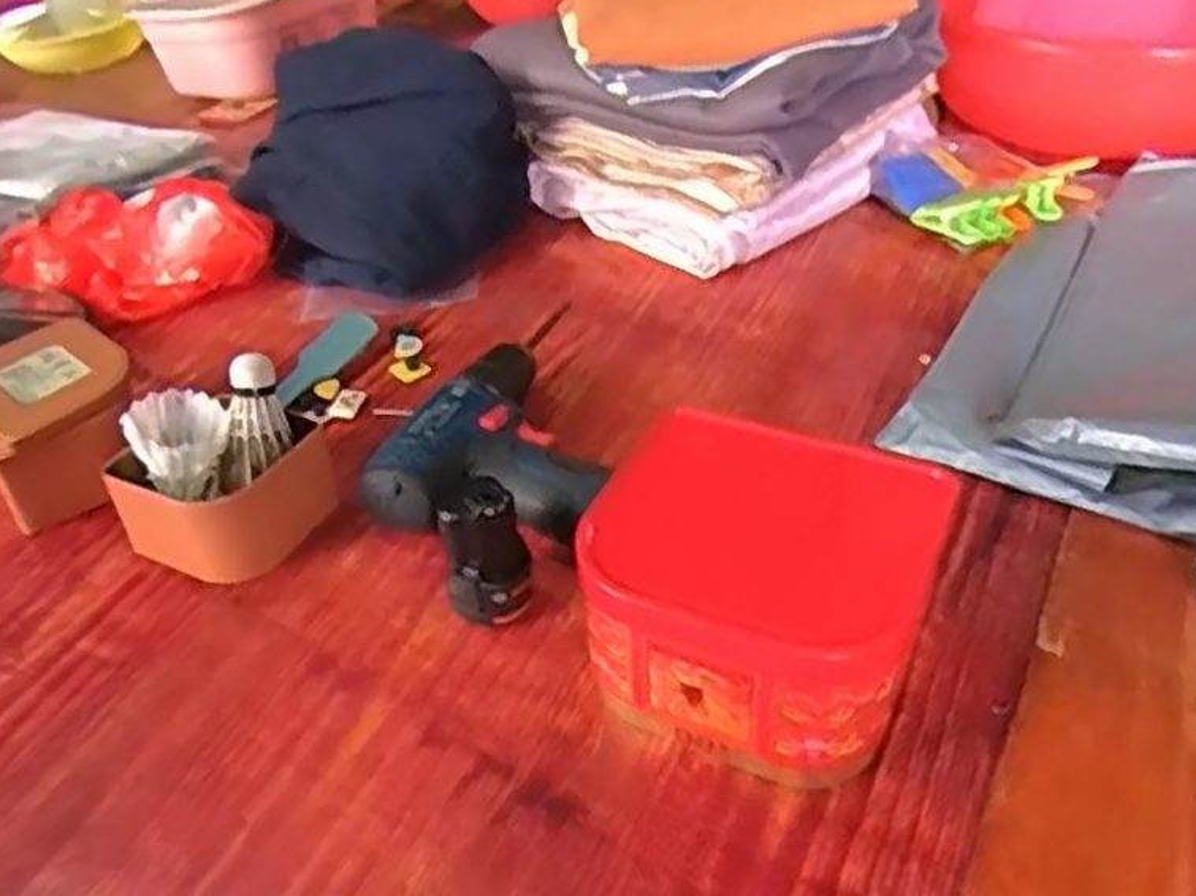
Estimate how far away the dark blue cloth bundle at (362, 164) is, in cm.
92.8
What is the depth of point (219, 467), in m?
0.604
